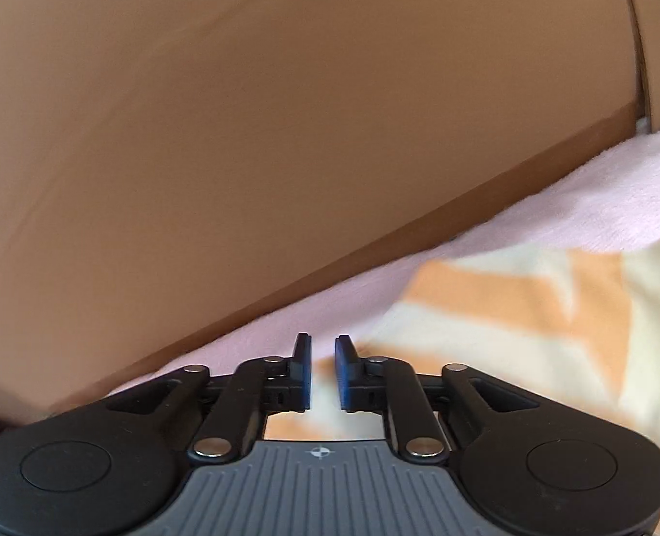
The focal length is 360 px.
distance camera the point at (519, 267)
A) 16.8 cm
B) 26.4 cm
A) 16.8 cm
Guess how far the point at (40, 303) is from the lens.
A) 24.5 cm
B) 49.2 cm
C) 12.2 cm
A) 24.5 cm
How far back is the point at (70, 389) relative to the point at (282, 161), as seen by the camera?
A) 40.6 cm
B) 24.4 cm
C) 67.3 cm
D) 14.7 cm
D) 14.7 cm
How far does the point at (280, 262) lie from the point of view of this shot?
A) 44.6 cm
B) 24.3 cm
B) 24.3 cm
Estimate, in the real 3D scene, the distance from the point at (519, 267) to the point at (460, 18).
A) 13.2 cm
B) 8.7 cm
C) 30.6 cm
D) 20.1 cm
A) 13.2 cm
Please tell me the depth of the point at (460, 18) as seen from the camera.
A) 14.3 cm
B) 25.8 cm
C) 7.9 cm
A) 14.3 cm
